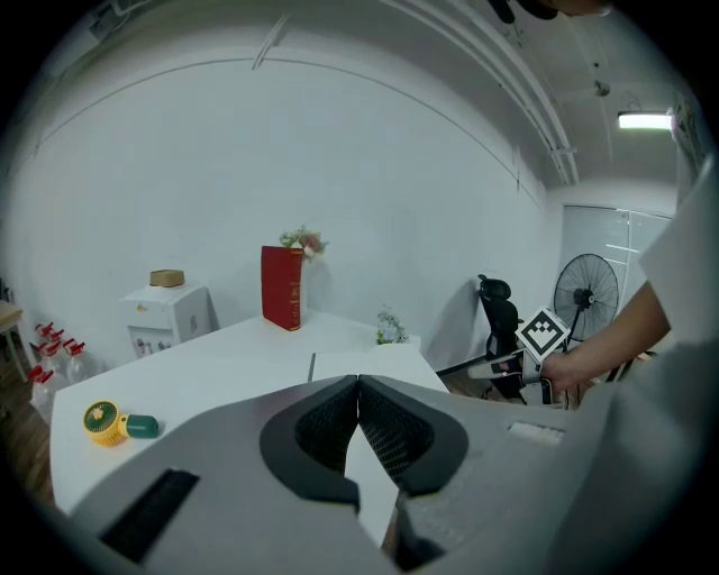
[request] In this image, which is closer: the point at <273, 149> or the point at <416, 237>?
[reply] The point at <273, 149>.
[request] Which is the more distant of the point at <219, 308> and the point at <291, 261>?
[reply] The point at <219, 308>.
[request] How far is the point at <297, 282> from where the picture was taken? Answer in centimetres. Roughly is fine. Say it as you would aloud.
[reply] Fifty-two centimetres.
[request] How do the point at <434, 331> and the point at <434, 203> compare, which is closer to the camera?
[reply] The point at <434, 203>.
